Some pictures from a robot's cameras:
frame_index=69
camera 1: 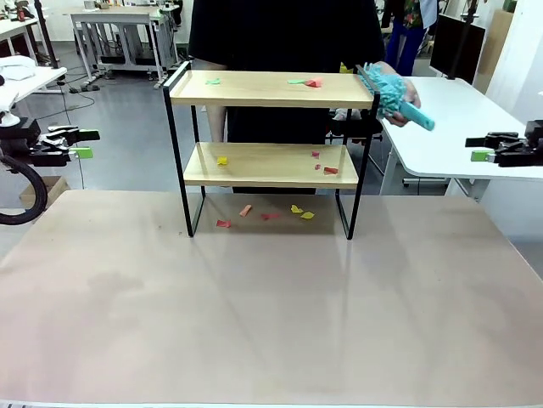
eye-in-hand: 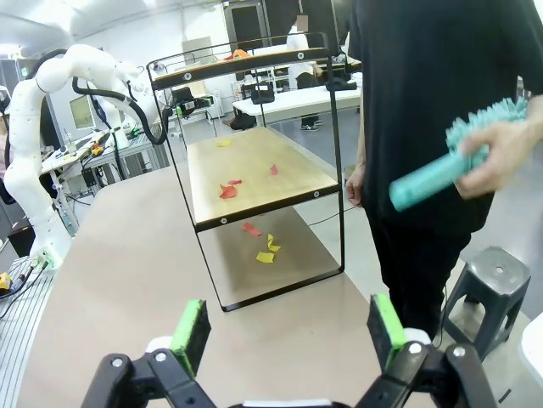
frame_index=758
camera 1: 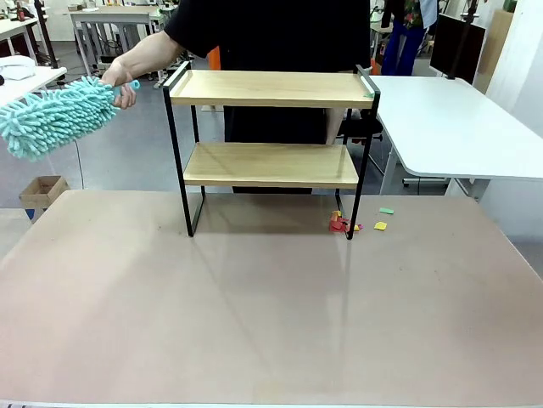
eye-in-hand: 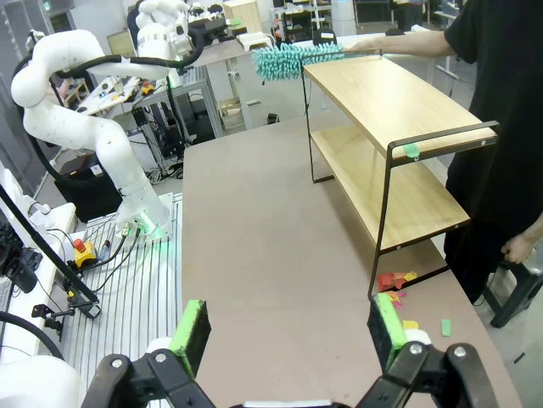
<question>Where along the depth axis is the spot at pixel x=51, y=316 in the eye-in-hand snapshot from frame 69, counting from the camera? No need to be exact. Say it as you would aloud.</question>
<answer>Five hundred twenty-six millimetres</answer>
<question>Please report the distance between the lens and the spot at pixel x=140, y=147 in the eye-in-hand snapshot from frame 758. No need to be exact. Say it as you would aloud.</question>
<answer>Two thousand four hundred seventy-five millimetres</answer>
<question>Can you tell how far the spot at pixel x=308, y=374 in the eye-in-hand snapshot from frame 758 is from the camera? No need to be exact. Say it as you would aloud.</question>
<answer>Four hundred ninety-five millimetres</answer>
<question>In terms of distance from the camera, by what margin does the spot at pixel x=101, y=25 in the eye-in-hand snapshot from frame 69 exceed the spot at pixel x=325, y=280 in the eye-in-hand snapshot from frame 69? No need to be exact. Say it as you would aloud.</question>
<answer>Three thousand ninety-one millimetres</answer>
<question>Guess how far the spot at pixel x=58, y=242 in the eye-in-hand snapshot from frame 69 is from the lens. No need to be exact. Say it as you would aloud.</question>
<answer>Nine hundred eleven millimetres</answer>
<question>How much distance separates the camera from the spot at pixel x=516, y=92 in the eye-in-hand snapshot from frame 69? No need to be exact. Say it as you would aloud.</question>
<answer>Three hundred forty millimetres</answer>
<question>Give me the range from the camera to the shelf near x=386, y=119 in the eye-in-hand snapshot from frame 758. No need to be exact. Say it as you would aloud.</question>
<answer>Three hundred ninety-five millimetres</answer>
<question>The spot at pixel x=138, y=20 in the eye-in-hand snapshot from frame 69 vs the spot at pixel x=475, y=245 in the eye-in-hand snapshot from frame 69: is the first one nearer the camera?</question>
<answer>No</answer>
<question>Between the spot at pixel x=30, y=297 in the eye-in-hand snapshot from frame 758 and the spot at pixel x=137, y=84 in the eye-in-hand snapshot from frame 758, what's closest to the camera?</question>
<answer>The spot at pixel x=30, y=297 in the eye-in-hand snapshot from frame 758</answer>
